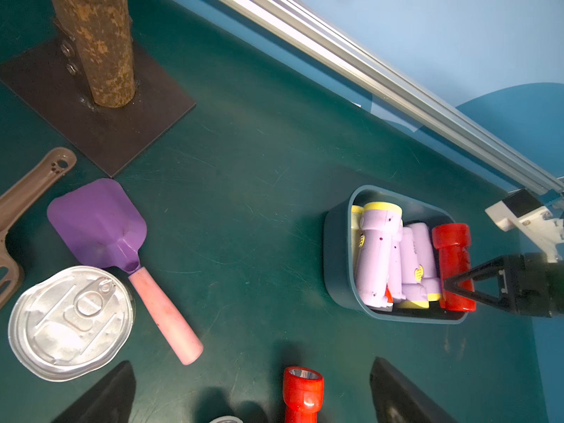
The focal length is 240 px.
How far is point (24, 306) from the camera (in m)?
0.165
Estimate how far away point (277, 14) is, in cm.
30.5
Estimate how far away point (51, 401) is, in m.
0.205
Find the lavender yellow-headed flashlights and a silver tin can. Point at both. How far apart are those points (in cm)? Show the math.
Lavender yellow-headed flashlights: at (374, 252), depth ≈ 29.2 cm
Silver tin can: at (71, 321), depth ≈ 17.6 cm
Difference in the image plane ≈ 28.8 cm
Depth difference = 29.2 - 17.6 = 11.6 cm
Distance = √(difference in the image plane² + depth difference²) = √(28.8² + 11.6²) = 31.0 cm
